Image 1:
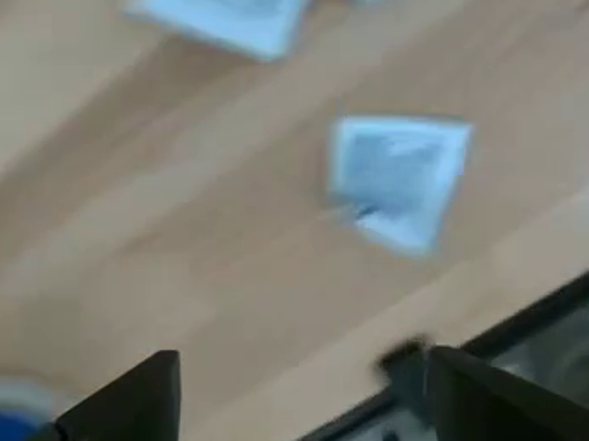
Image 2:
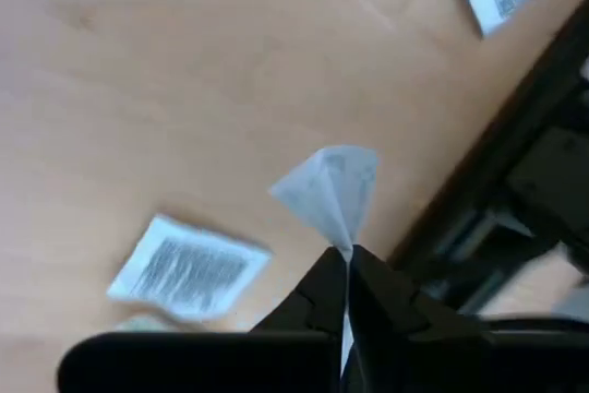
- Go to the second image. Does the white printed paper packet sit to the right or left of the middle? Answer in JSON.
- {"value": "left"}
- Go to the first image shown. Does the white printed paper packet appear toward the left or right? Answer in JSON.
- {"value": "right"}
